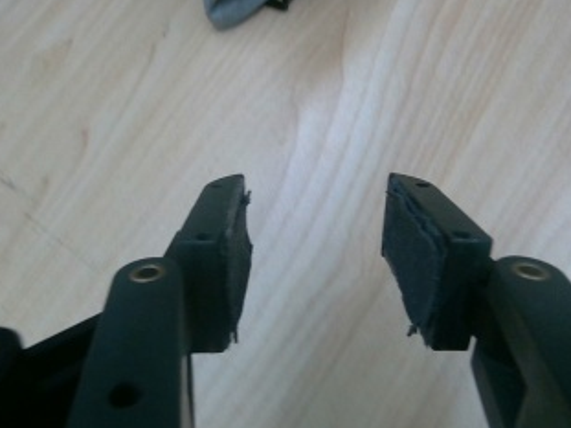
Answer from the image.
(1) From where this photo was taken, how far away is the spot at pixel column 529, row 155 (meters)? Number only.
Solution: 0.161
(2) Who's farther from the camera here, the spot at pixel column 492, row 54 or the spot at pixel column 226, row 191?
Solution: spot at pixel column 492, row 54
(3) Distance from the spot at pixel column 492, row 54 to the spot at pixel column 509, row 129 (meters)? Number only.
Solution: 0.040
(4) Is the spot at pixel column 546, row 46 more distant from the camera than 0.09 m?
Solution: Yes
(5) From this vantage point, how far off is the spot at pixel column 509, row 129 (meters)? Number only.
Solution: 0.167
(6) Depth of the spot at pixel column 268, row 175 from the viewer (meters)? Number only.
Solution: 0.186
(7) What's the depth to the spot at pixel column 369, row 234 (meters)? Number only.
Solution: 0.165
